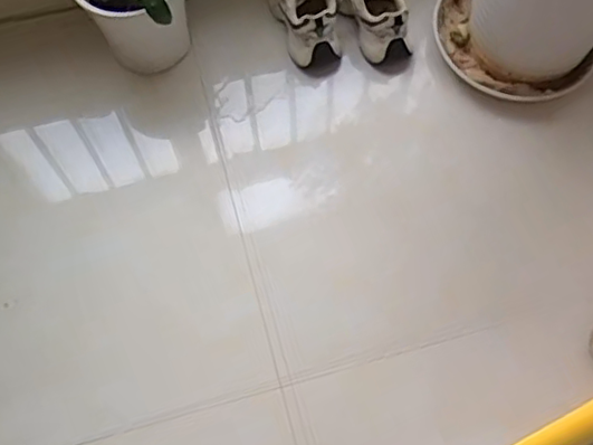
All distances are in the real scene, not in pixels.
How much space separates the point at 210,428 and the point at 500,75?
0.848 m

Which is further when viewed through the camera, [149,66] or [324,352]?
[149,66]

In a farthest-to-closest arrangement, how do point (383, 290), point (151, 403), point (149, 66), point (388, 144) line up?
point (388, 144)
point (149, 66)
point (383, 290)
point (151, 403)

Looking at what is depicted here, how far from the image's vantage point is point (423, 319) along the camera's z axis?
116.6cm

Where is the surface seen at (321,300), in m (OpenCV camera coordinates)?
(0.045, 0.140, 1.224)

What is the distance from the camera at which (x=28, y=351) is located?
44.76 inches

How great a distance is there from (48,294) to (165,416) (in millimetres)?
319

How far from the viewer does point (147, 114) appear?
143.6cm

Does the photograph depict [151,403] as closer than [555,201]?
Yes

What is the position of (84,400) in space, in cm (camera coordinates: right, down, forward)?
(-33.8, 28.4, 109.0)

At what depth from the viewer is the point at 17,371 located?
1.118 metres

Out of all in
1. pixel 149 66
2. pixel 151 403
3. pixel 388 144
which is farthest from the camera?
pixel 388 144

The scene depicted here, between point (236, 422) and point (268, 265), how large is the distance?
321 millimetres

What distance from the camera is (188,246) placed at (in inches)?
51.84

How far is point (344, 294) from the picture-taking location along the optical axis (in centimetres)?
123.2

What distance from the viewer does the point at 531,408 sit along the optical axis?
1086 millimetres

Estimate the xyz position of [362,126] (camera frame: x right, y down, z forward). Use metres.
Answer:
(0.216, -0.313, 2.214)

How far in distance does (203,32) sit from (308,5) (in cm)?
27.7

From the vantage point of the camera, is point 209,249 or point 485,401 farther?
point 209,249

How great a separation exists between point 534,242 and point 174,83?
78.0 cm

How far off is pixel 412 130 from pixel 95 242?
114.7 centimetres

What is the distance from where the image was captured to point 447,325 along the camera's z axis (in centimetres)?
114.2

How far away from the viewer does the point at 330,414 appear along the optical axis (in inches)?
42.85
